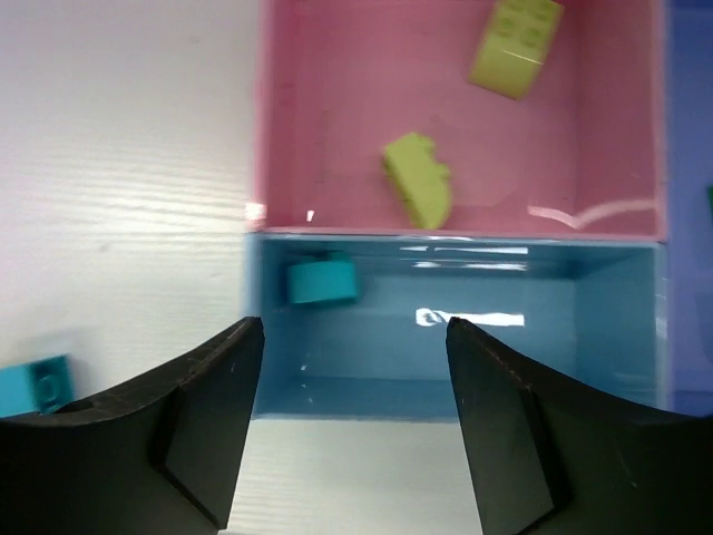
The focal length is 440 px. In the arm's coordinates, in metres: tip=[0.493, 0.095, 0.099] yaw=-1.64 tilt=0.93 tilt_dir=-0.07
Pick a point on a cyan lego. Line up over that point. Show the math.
Cyan lego: at (33, 387)
Where the gripper would land: (355, 316)
Offset right in the picture ~ -0.160 m
Offset up in the picture ~ -0.033 m
Picture right, in the arm's axes = (cos(yaw), sin(yaw)) = (cos(-1.64), sin(-1.64)) = (-0.069, -0.998)
Picture up, in the arm's axes = (-sin(yaw), cos(yaw)) = (0.998, -0.069)
Move = offset right * picture right + offset up * picture up = -0.160 * (-0.069, -0.998) + (-0.033) * (0.998, -0.069) = (-0.022, 0.162) m
New position = tip + move = (0.493, 0.095) + (-0.022, 0.162) = (0.471, 0.257) m
Distance to move = sqrt((-0.022)**2 + 0.162**2) = 0.163 m
Already lined up (within 0.02 m)? 0.163 >= 0.02, so no
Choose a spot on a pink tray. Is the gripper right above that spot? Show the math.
Pink tray: at (563, 162)
Where the gripper would land: (355, 316)
Offset right in the picture ~ 0.116 m
Offset up in the picture ~ 0.083 m
Picture right, in the arm's axes = (cos(yaw), sin(yaw)) = (cos(-1.64), sin(-1.64)) = (-0.069, -0.998)
Picture up, in the arm's axes = (-sin(yaw), cos(yaw)) = (0.998, -0.069)
Move = offset right * picture right + offset up * picture up = 0.116 * (-0.069, -0.998) + 0.083 * (0.998, -0.069) = (0.075, -0.121) m
New position = tip + move = (0.493, 0.095) + (0.075, -0.121) = (0.568, -0.026) m
Distance to move = sqrt(0.075**2 + (-0.121)**2) = 0.142 m
Lined up (within 0.02 m)? 0.142 >= 0.02, so no
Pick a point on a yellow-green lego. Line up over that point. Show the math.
Yellow-green lego: at (520, 28)
Where the gripper would land: (355, 316)
Offset right in the picture ~ 0.087 m
Offset up in the picture ~ 0.148 m
Picture right, in the arm's axes = (cos(yaw), sin(yaw)) = (cos(-1.64), sin(-1.64)) = (-0.069, -0.998)
Picture up, in the arm's axes = (-sin(yaw), cos(yaw)) = (0.998, -0.069)
Move = offset right * picture right + offset up * picture up = 0.087 * (-0.069, -0.998) + 0.148 * (0.998, -0.069) = (0.142, -0.097) m
New position = tip + move = (0.493, 0.095) + (0.142, -0.097) = (0.635, -0.002) m
Distance to move = sqrt(0.142**2 + (-0.097)**2) = 0.172 m
Already lined up (within 0.02 m)? 0.172 >= 0.02, so no
